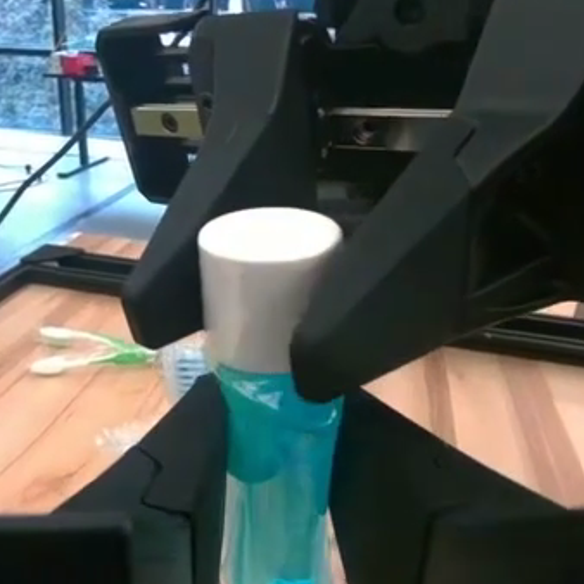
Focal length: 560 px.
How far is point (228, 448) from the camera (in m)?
0.090
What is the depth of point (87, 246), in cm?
81.4
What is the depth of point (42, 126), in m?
4.778
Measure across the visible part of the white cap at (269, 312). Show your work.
True size ≈ 2.7 cm
Edges: (269, 208), (269, 372)
Apparent size = 372 - 208 = 164 px
